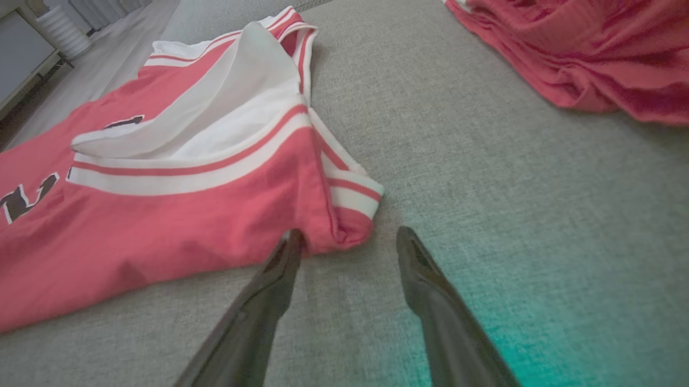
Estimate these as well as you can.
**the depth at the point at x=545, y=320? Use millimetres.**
80 mm

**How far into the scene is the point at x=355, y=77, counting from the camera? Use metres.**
0.158 m

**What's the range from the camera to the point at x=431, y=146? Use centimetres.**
11.8 cm

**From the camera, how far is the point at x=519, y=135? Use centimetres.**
11.1 cm

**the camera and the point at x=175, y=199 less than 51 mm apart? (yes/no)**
No

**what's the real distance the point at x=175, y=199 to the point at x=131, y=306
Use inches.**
2.0 in

